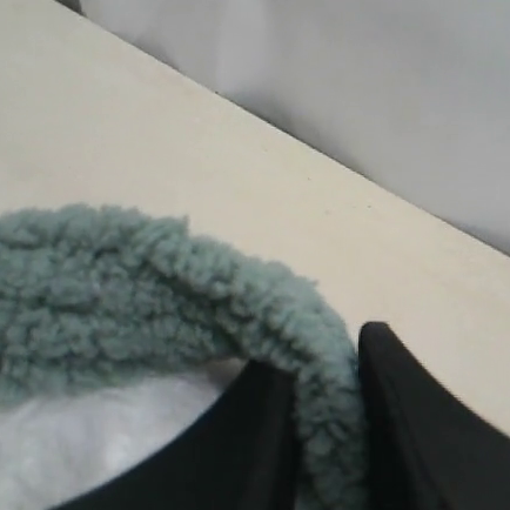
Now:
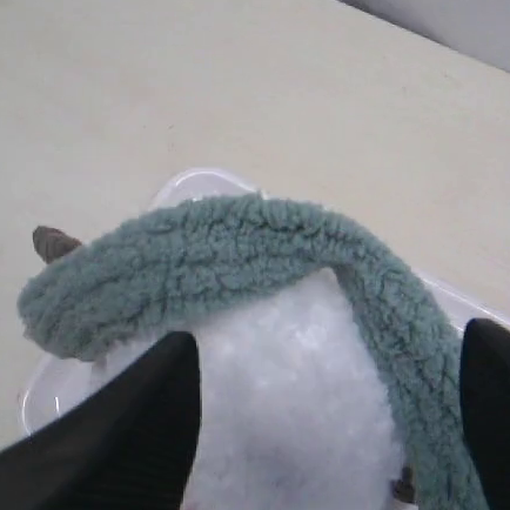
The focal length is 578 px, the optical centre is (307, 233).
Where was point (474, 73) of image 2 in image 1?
[396, 208]
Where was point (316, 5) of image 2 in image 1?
[242, 122]
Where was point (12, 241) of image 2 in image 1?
out of view
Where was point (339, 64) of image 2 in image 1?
[259, 177]
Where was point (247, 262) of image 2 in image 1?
moved
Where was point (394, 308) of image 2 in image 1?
moved
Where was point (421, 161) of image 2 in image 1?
[340, 285]
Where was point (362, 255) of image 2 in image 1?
moved
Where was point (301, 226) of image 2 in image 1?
moved
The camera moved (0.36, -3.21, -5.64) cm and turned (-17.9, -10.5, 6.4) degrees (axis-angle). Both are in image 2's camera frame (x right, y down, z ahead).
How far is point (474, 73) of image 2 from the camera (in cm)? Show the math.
Same point in image 1: (396, 208)
Lens distortion: small
Without the rotation = (396, 208) rotated by (17.9, 10.5, -6.4) degrees = (505, -6)
Parallax in y = -6 − 73 = -79 px
Pixels from centre = -6 − 233 = -239 px
Depth = (focal length × move down − pixels from centre × move ahead) ÷ parallax = (578 × (-3.21) − (-239) × (-5.64)) ÷ (-79) = (-1855.38 − 1347.96) ÷ (-79) = -3203.34 ÷ (-79) = 40.5 cm
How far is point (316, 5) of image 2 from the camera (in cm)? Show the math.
Same point in image 1: (242, 122)
Lens distortion: small
Without the rotation = (242, 122) rotated by (17.9, 10.5, -6.4) degrees = (323, -80)
Parallax in y = -80 − 5 = -85 px
Pixels from centre = -80 − 233 = -313 px
Depth = (focal length × move down − pixels from centre × move ahead) ÷ parallax = (578 × (-3.21) − (-313) × (-5.64)) ÷ (-85) = (-1855.38 − 1765.32) ÷ (-85) = -3620.7 ÷ (-85) = 42.6 cm
